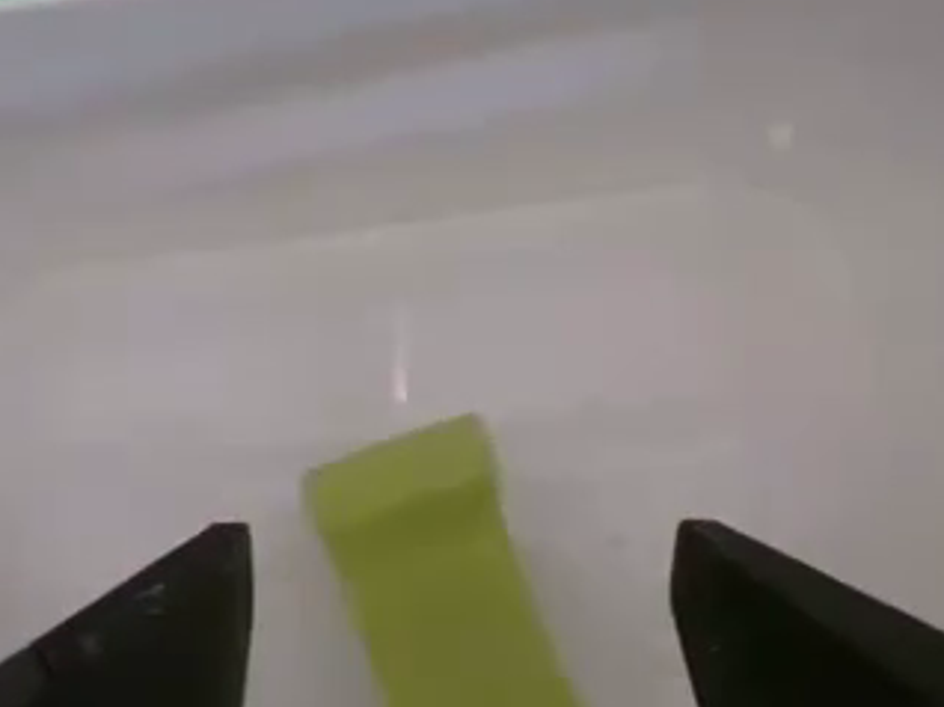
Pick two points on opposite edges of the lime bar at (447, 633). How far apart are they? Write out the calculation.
Actual size ≈ 2.9 cm
Edge pixels: (373, 661), (532, 603)
Size in the image = sqrt((532 - 373)^2 + (661 - 603)^2) = 169 px
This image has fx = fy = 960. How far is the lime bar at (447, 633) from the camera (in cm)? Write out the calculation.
Distance = focal length * actual size / size in the image = 960 * 2.9 / 169 = 16.5 cm
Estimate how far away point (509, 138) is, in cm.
15.9
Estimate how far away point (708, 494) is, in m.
0.18
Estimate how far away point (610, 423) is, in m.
0.18
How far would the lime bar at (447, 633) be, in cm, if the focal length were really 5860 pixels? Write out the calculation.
Distance = focal length * actual size / size in the image = 5860 * 2.9 / 169 = 100.6 cm
